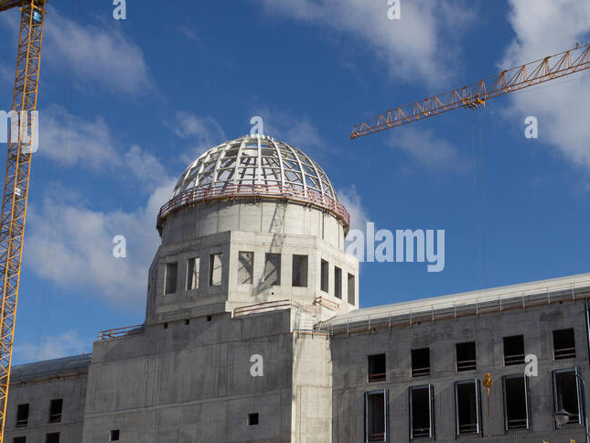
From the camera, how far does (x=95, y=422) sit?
219 feet

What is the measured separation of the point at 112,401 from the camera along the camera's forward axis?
6675 cm

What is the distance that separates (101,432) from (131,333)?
24.6ft

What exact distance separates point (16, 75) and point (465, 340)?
4020 centimetres

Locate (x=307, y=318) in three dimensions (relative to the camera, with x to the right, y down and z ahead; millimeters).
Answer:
(901, 6760, 63239)

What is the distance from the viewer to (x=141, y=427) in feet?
212

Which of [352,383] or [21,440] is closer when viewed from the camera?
[352,383]

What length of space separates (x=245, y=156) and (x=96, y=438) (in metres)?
24.3

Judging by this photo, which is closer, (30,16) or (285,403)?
(285,403)

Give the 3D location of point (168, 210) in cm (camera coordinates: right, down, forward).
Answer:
(-980, -74, 7279)

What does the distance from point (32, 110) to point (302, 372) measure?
29691 millimetres

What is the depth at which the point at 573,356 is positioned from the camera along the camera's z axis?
2070 inches

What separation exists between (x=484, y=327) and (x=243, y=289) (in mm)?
18558

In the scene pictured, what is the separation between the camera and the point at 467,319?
5703 cm

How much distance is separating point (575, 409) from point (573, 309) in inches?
240

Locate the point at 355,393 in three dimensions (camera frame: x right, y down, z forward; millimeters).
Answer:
(3969, 11356, 59235)

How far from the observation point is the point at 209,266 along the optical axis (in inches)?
2677

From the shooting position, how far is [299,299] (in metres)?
66.8

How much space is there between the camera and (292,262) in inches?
2681

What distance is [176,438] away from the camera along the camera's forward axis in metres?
62.6

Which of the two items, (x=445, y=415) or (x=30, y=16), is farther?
(x=30, y=16)
